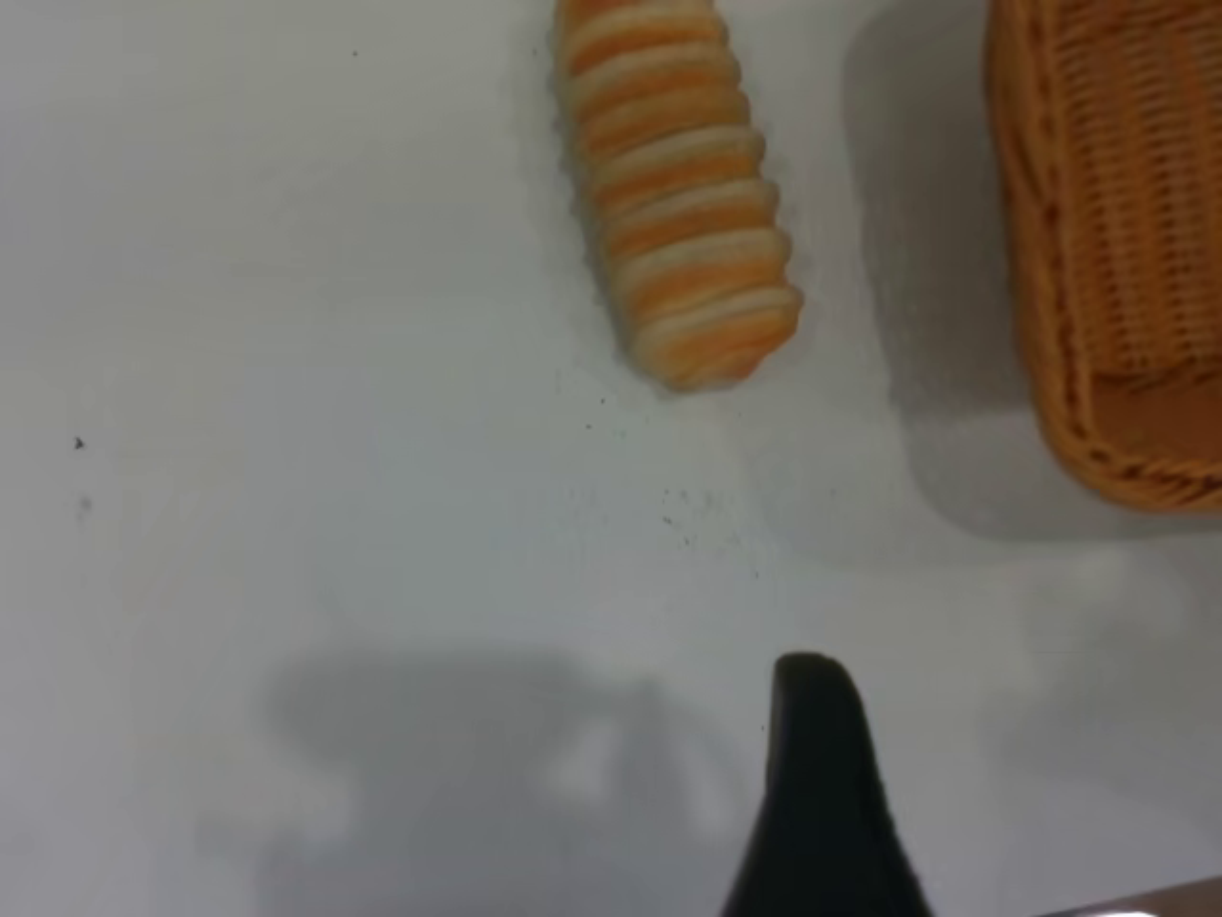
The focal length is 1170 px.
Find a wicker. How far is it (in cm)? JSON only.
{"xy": [1104, 86], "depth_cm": 42.6}
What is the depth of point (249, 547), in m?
0.381
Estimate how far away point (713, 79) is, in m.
0.392
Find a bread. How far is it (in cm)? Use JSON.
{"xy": [669, 148], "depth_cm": 38.1}
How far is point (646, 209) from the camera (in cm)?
37.9
